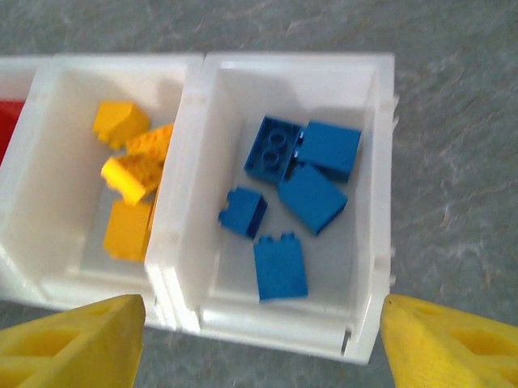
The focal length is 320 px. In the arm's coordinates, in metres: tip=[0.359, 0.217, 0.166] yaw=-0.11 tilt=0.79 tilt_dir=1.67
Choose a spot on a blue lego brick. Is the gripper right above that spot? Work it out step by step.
Blue lego brick: at (279, 259)
Spot straight below the gripper: (299, 301)
Offset right in the picture ~ -0.012 m
Offset up in the picture ~ 0.026 m
Picture right, in the arm's axes = (cos(yaw), sin(yaw)) = (cos(-0.11), sin(-0.11)) = (0.994, -0.110)
Picture up, in the arm's axes = (-sin(yaw), cos(yaw)) = (0.110, 0.994)
Move = offset right * picture right + offset up * picture up = -0.012 * (0.994, -0.110) + 0.026 * (0.110, 0.994) = (-0.009, 0.027) m
New position = tip + move = (0.359, 0.217) + (-0.009, 0.027) = (0.350, 0.244) m
Distance to move = sqrt((-0.009)**2 + 0.027**2) = 0.028 m
Lined up (within 0.02 m)? 0.028 >= 0.02, so no
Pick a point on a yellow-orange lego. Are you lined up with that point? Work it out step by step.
Yellow-orange lego: at (121, 120)
Spot straight below the gripper: (299, 301)
Offset right in the picture ~ -0.141 m
Offset up in the picture ~ 0.141 m
Picture right, in the arm's axes = (cos(yaw), sin(yaw)) = (cos(-0.11), sin(-0.11)) = (0.994, -0.110)
Picture up, in the arm's axes = (-sin(yaw), cos(yaw)) = (0.110, 0.994)
Move = offset right * picture right + offset up * picture up = -0.141 * (0.994, -0.110) + 0.141 * (0.110, 0.994) = (-0.125, 0.156) m
New position = tip + move = (0.359, 0.217) + (-0.125, 0.156) = (0.234, 0.373) m
Distance to move = sqrt((-0.125)**2 + 0.156**2) = 0.200 m
Lined up (within 0.02 m)? 0.200 >= 0.02, so no
